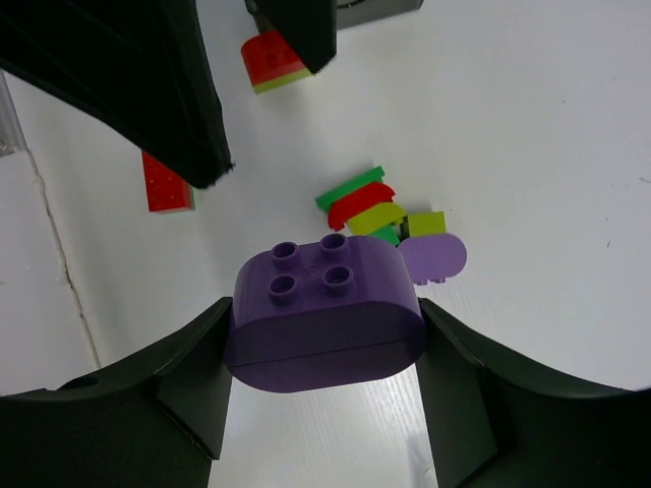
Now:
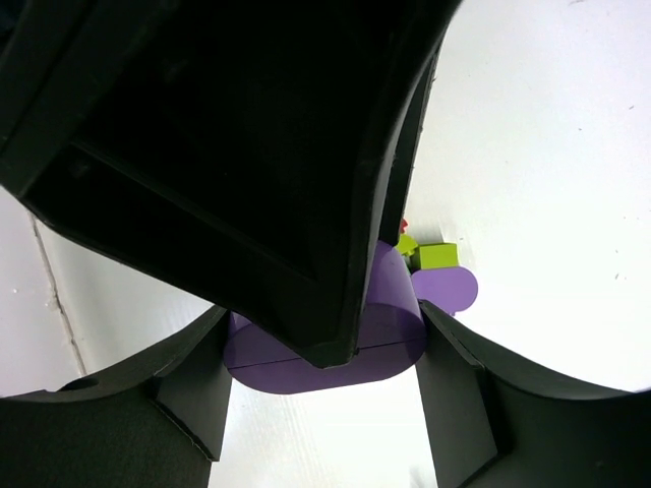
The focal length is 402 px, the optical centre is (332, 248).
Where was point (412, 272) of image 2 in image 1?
[402, 241]
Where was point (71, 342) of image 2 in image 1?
[80, 315]
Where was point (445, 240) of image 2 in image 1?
[433, 210]
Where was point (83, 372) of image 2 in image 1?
[92, 345]
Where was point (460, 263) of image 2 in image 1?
[448, 230]
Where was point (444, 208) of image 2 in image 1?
[432, 181]
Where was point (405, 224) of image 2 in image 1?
[393, 193]
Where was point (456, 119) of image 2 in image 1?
[441, 96]
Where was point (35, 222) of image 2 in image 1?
[46, 200]
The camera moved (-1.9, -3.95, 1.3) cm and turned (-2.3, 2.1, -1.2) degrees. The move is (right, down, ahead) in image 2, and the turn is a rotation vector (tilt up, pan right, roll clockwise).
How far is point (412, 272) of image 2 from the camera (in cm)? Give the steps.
Same point in image 1: (402, 241)
Lens distortion: small
Without the rotation = (402, 241) rotated by (2.3, -2.1, 1.2) degrees = (387, 226)
Disparity in y = 226 - 272 = -46 px
Pixels from centre = 226 - 248 = -22 px
Depth = (focal length * move down - pixels from centre * move ahead) / disparity = (402 * (-3.95) - (-22) * 1.3) / (-46) = (-1587.9 - (-28.6)) / (-46) = -1559.3 / (-46) = 33.9 cm
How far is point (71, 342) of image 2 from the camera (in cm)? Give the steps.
Same point in image 1: (80, 315)
Lens distortion: small
Without the rotation = (80, 315) rotated by (2.3, -2.1, 1.2) degrees = (59, 294)
Disparity in y = 294 - 342 = -48 px
Pixels from centre = 294 - 248 = 46 px
Depth = (focal length * move down - pixels from centre * move ahead) / disparity = (402 * (-3.95) - 46 * 1.3) / (-48) = (-1587.9 - 59.8) / (-48) = -1647.7 / (-48) = 34.3 cm
